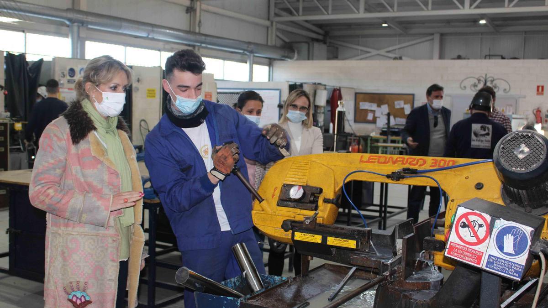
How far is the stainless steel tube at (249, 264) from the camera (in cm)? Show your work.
Edge pixels: (236, 243), (258, 291)
True size ~ 16.9 cm
Size in the image = sqrt((258 - 236)**2 + (291 - 243)**2) = 53 px
Focal length ~ 530 px
Distance from the camera = focal length * true size / size in the image = 530 * 16.9 / 53 = 169.0 cm
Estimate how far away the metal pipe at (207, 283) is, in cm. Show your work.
Edge pixels: (177, 269), (239, 298)
True size ~ 18.9 cm
Size in the image = sqrt((239 - 177)**2 + (298 - 269)**2) = 68 px
Distance from the camera = focal length * true size / size in the image = 530 * 18.9 / 68 = 147.3 cm
